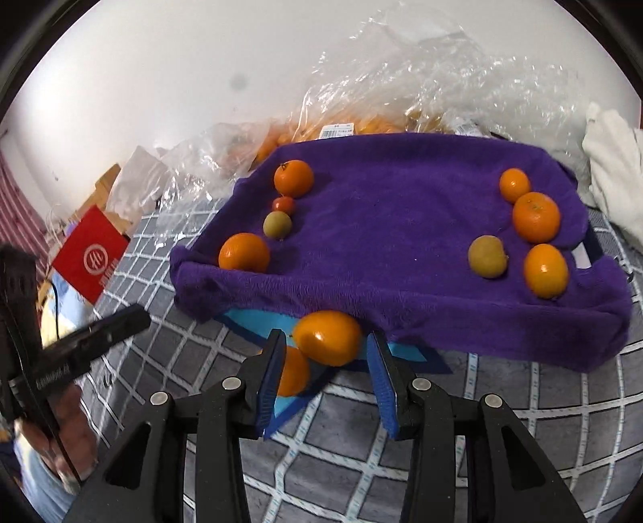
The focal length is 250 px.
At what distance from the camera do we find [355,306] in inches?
5.06

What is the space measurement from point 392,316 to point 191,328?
0.165 meters

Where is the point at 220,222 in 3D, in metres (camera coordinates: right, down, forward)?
(-0.102, -0.049, 0.220)

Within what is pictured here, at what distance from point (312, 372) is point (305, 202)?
170mm

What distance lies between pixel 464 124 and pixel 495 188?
10.3 cm

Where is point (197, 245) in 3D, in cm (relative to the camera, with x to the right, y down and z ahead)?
(-11.5, -2.5, 19.9)

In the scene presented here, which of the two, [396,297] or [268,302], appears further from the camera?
[268,302]

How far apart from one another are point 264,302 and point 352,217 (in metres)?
0.106

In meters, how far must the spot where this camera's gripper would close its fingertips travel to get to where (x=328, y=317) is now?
0.014

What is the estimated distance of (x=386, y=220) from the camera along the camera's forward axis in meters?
0.198

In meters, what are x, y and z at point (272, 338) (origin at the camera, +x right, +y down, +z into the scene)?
(-0.024, 0.028, 0.105)

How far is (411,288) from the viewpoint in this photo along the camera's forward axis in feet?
0.499

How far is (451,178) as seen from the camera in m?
0.210

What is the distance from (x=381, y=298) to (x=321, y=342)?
0.125ft

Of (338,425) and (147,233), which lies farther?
(147,233)

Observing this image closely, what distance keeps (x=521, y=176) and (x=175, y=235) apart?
41.1 centimetres

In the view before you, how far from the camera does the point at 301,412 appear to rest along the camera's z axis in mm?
127

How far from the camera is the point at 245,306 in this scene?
0.177m

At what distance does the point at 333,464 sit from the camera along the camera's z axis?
102 millimetres

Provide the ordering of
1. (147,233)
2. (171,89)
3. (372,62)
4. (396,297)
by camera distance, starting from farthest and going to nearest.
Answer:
(171,89), (147,233), (372,62), (396,297)

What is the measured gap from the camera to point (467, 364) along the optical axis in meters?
0.116

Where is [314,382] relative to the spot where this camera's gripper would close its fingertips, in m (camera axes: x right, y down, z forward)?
(-0.008, 0.028, 0.008)

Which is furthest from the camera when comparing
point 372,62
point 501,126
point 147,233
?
point 147,233

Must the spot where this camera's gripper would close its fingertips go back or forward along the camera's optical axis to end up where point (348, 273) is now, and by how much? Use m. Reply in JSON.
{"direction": "forward", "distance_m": 0.045}

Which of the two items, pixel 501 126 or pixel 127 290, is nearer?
pixel 501 126

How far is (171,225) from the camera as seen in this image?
315 mm

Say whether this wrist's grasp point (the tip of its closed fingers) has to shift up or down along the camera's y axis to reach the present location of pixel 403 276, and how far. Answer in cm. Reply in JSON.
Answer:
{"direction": "up", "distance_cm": 3.4}
